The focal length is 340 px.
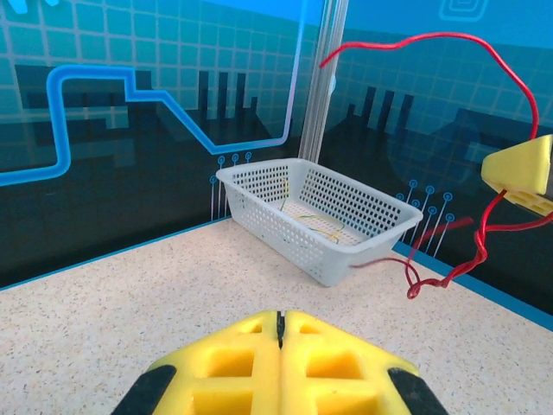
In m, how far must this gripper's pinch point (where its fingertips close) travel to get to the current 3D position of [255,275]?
0.480

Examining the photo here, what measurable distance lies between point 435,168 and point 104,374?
646 millimetres

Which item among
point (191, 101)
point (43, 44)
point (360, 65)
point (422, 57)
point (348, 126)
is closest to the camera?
point (43, 44)

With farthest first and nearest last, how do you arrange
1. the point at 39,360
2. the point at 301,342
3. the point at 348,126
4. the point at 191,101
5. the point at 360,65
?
the point at 348,126 → the point at 360,65 → the point at 191,101 → the point at 39,360 → the point at 301,342

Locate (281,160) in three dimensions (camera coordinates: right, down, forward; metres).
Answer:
(0.011, -0.110, 0.795)

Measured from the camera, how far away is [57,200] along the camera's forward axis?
49.3cm

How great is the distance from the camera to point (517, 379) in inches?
17.18

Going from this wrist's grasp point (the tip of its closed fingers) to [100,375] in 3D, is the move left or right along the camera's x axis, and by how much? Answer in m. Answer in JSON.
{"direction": "left", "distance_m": 0.196}

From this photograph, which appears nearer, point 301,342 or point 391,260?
point 301,342

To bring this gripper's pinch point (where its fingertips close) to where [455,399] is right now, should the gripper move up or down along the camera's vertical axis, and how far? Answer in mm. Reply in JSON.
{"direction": "down", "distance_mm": 196}

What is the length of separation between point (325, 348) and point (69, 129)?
519mm

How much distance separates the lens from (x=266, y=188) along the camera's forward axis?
2.552ft

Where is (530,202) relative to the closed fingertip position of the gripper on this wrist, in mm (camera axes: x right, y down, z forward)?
(154, -37, 110)

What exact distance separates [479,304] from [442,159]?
0.901ft

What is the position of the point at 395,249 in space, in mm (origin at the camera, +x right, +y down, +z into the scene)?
(253, 90, 715)

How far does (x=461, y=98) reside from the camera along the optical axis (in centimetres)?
60.9

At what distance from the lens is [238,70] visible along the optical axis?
2.088ft

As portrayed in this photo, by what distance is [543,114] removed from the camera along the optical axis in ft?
1.752

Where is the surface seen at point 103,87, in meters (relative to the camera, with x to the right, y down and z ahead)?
(-0.249, -0.172, 0.480)

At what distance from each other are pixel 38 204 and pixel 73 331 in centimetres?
19.1

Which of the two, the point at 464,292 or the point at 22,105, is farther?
the point at 464,292

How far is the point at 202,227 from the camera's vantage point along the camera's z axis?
68.2 cm

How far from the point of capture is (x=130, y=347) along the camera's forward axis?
406 millimetres

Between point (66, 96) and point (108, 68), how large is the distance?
0.227 feet

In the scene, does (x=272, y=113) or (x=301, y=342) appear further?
(x=272, y=113)

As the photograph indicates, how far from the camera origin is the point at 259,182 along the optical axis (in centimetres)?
76.0

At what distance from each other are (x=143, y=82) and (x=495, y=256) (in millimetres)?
690
